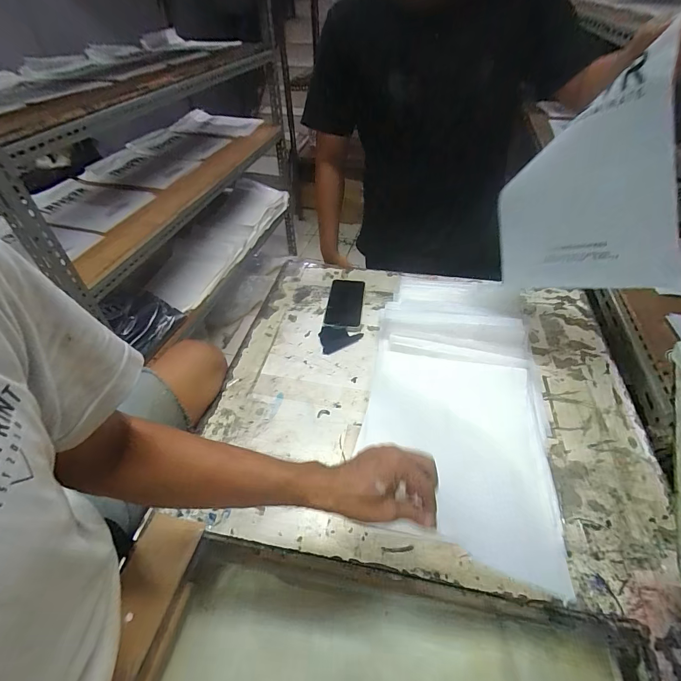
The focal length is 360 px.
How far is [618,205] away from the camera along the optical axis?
491 millimetres

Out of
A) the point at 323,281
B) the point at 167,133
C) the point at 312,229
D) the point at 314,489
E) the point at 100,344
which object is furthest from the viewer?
the point at 312,229

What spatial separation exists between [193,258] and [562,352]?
1.297 metres

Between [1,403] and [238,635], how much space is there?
39.0 centimetres

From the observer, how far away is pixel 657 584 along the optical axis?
1.409 ft

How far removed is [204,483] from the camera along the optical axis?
1.199ft

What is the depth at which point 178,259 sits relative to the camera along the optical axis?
1.457 m

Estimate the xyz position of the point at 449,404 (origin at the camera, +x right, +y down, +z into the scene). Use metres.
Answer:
(0.178, 0.103, 0.592)

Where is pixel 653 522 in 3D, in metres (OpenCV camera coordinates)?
(0.410, 0.238, 0.477)

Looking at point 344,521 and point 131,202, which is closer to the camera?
point 344,521

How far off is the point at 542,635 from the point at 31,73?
68.60 inches

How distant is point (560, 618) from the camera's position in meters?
0.412

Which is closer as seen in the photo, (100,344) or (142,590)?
(100,344)

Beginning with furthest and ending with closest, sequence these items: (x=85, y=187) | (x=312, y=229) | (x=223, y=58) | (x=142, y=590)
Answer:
(x=312, y=229), (x=223, y=58), (x=85, y=187), (x=142, y=590)

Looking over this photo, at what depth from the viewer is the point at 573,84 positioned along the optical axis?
2.394ft

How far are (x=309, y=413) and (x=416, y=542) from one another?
24.3 centimetres

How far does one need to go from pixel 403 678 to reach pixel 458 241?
44.07 inches

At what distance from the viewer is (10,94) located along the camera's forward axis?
1037 millimetres

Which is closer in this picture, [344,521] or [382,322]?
[344,521]

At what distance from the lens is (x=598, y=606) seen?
1.362ft

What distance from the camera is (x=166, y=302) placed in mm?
1316

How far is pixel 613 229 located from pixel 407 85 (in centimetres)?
41.2

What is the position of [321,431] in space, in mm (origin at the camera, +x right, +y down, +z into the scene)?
(-30, 144, 577)
